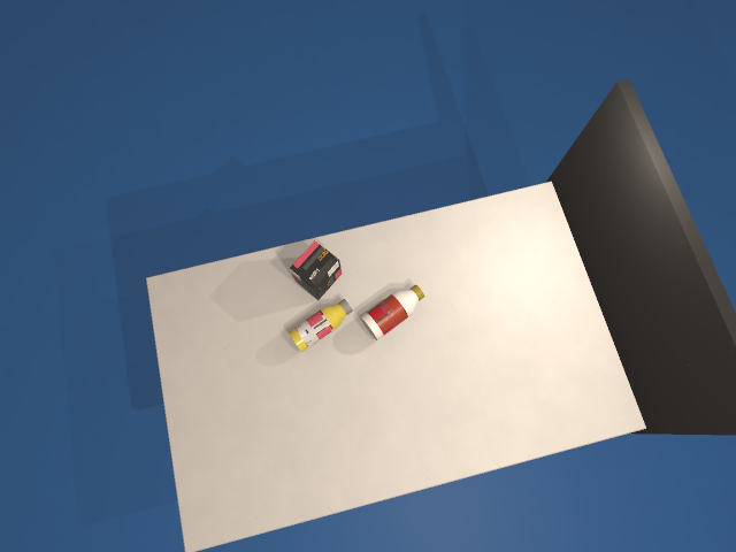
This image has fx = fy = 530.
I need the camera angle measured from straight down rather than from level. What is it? about 16 deg
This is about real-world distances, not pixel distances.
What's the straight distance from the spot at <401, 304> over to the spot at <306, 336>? about 7 inches
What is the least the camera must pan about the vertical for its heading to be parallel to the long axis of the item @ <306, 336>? about 55 deg
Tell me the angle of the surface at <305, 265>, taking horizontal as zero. about 0 deg
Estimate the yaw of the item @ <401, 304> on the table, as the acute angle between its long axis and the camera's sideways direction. about 37 deg
